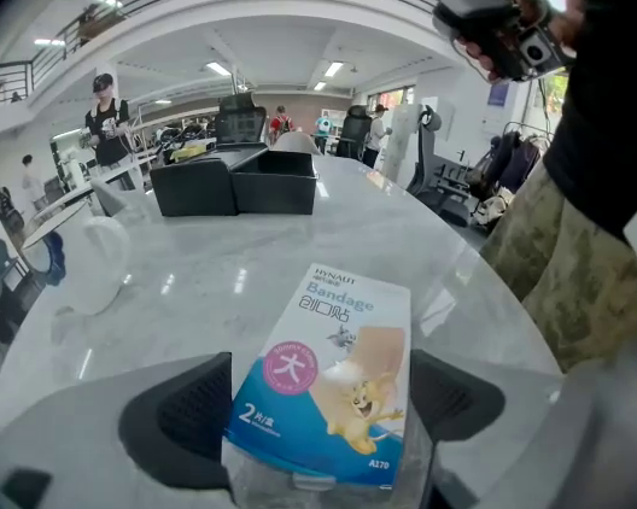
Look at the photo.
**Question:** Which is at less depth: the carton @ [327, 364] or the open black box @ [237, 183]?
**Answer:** The carton

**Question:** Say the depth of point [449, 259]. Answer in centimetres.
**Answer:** 21.9 cm

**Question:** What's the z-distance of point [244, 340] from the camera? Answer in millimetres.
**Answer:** 122 mm

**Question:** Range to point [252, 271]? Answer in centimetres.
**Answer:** 17.9 cm

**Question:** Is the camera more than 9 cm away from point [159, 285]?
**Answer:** Yep

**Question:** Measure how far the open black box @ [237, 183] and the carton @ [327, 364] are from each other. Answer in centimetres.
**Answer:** 25.1 cm

